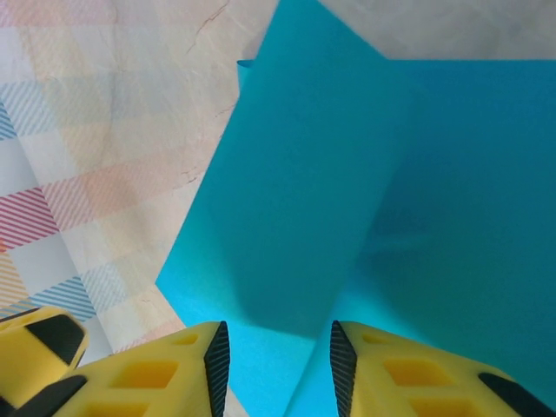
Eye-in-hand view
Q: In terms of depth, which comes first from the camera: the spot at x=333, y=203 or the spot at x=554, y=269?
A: spot at x=554, y=269
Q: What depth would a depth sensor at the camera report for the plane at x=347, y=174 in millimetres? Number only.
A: 81
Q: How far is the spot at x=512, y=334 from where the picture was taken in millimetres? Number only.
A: 73
